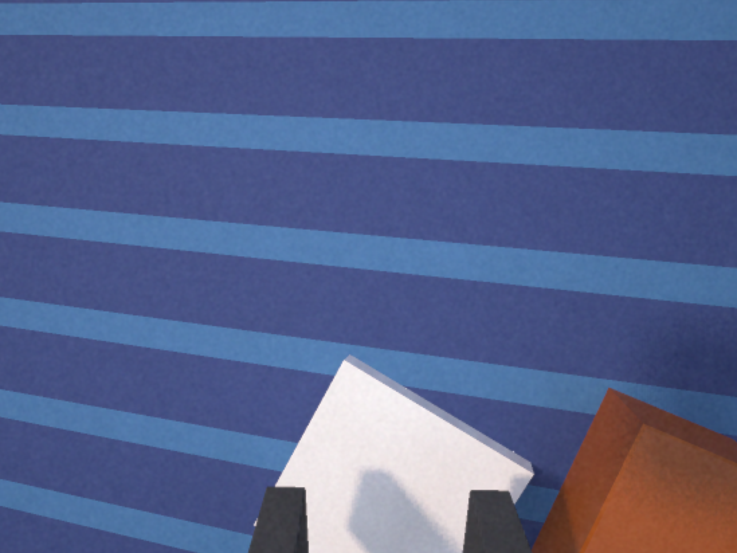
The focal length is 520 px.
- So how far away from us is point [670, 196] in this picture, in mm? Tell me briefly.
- The picture puts point [670, 196] at a depth of 136 millimeters.
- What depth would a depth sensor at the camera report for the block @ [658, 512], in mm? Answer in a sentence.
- The block @ [658, 512] has a depth from the camera of 113 millimeters.
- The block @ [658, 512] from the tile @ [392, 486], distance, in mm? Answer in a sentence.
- The estimated distance from the tile @ [392, 486] to the block @ [658, 512] is 66 millimeters.
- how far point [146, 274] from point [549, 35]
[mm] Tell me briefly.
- The estimated distance from point [549, 35] to point [146, 274] is 138 millimeters.
